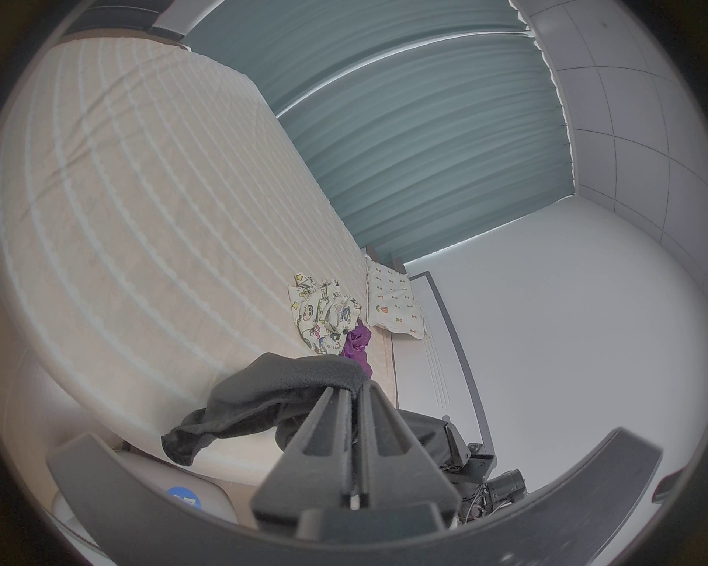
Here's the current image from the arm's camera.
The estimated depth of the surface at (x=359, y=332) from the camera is 0.697 metres.
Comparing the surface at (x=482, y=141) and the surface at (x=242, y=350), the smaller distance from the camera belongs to the surface at (x=242, y=350).
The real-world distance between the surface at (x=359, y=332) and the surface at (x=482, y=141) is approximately 1.826 metres.
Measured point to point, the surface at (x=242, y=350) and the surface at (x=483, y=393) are 1.054 metres apart.
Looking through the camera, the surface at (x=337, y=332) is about 0.581 metres away.
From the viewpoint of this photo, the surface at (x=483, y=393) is 0.758 metres away.
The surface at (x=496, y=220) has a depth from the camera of 1.611 metres.
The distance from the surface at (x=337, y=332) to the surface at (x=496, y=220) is 1.978 metres.
